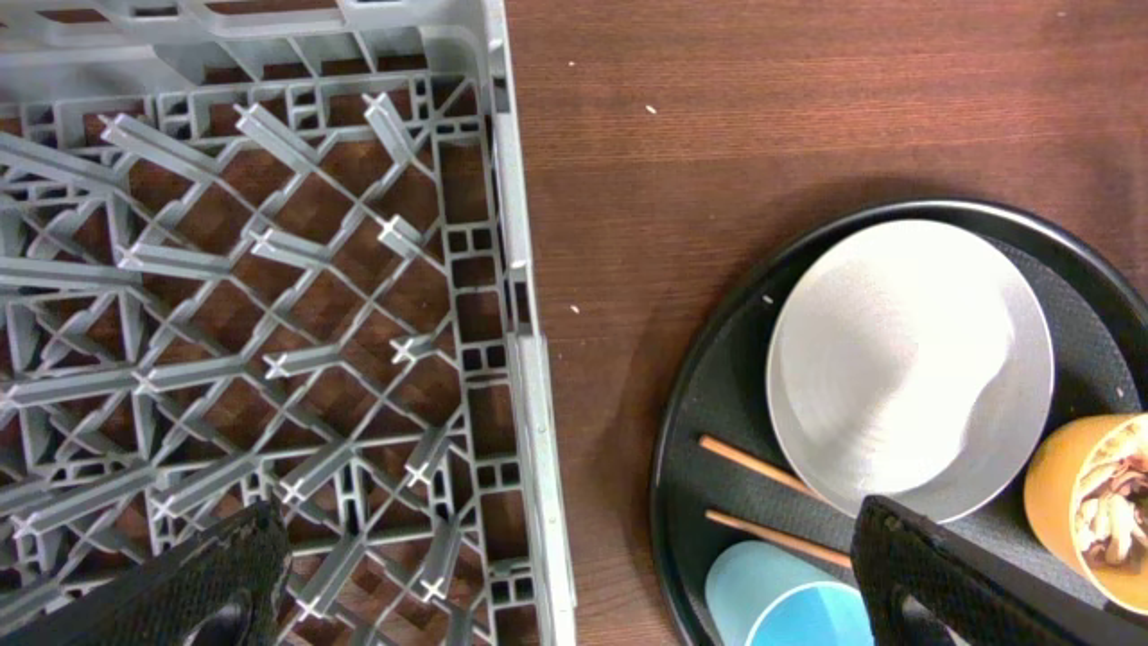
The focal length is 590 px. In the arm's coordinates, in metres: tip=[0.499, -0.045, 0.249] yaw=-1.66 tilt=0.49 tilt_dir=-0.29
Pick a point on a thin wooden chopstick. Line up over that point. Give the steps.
Thin wooden chopstick: pixel (779, 537)
Spot straight below the gripper: (535, 411)
Error right in the image ≈ 0.155 m
Error up in the image ≈ -0.093 m
Image right, in the arm's axes = (cos(yaw), sin(yaw)) = (cos(-1.66), sin(-1.66)) = (-0.089, -0.996)
Image up, in the arm's axes = (-sin(yaw), cos(yaw)) = (0.996, -0.089)
Move = error right · image right + error up · image up = 0.155 · (-0.089, -0.996) + (-0.093) · (0.996, -0.089) = (-0.106, -0.146) m
Target = tip + move = (0.499, -0.045) + (-0.106, -0.146) = (0.393, -0.191) m
Length of the move = √((-0.106)² + (-0.146)²) = 0.180 m
Lined up before moving (within 0.02 m)? 0.180 ≥ 0.02, so no
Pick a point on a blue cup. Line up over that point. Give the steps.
Blue cup: pixel (756, 585)
Spot straight below the gripper: (535, 411)
Error right in the image ≈ 0.116 m
Error up in the image ≈ -0.096 m
Image right, in the arm's axes = (cos(yaw), sin(yaw)) = (cos(-1.66), sin(-1.66)) = (-0.089, -0.996)
Image up, in the arm's axes = (-sin(yaw), cos(yaw)) = (0.996, -0.089)
Move = error right · image right + error up · image up = 0.116 · (-0.089, -0.996) + (-0.096) · (0.996, -0.089) = (-0.106, -0.107) m
Target = tip + move = (0.499, -0.045) + (-0.106, -0.107) = (0.393, -0.152) m
Length of the move = √((-0.106)² + (-0.107)²) = 0.151 m
Lined up before moving (within 0.02 m)? 0.151 ≥ 0.02, so no
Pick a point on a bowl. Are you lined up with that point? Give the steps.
Bowl: pixel (910, 370)
Spot straight below the gripper: (535, 411)
Error right in the image ≈ 0.241 m
Error up in the image ≈ 0.012 m
Image right, in the arm's axes = (cos(yaw), sin(yaw)) = (cos(-1.66), sin(-1.66)) = (-0.089, -0.996)
Image up, in the arm's axes = (-sin(yaw), cos(yaw)) = (0.996, -0.089)
Move = error right · image right + error up · image up = 0.241 · (-0.089, -0.996) + 0.012 · (0.996, -0.089) = (-0.009, -0.241) m
Target = tip + move = (0.499, -0.045) + (-0.009, -0.241) = (0.490, -0.286) m
Length of the move = √((-0.009)² + (-0.241)²) = 0.241 m
Lined up (within 0.02 m)? 0.241 ≥ 0.02, so no
